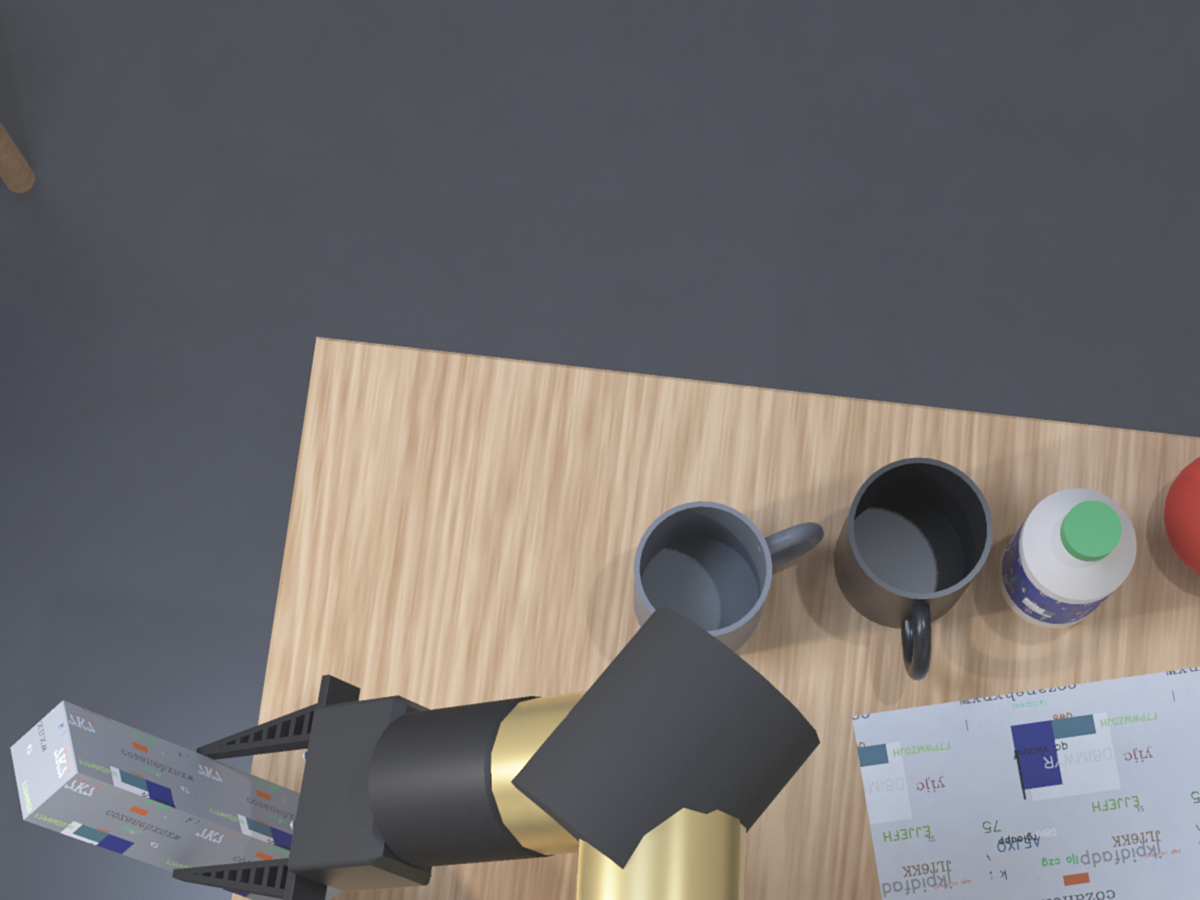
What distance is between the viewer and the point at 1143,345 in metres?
2.391

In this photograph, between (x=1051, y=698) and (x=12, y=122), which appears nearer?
(x=1051, y=698)

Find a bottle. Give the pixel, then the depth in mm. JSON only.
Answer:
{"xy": [1067, 558], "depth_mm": 1351}

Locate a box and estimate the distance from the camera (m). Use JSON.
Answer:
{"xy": [148, 796], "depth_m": 1.243}

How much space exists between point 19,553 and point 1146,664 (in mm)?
1233

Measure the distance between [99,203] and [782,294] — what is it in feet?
2.132

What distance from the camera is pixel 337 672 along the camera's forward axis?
145.4cm

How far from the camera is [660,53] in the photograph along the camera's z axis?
96.94 inches

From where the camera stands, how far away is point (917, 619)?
1374 mm

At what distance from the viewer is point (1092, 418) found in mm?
2375

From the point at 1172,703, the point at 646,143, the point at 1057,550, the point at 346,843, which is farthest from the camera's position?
the point at 646,143

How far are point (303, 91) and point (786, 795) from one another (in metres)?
1.215

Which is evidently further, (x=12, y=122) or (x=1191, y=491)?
(x=12, y=122)

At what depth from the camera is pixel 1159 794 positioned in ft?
4.706

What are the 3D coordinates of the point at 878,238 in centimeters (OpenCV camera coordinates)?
(26.2, -19.9, 241.7)

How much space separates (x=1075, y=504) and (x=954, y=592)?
0.079 metres

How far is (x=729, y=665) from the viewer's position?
1.069m

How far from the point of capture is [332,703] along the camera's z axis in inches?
49.22

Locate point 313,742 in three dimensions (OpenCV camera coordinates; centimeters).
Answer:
(-13.6, 13.9, 122.5)
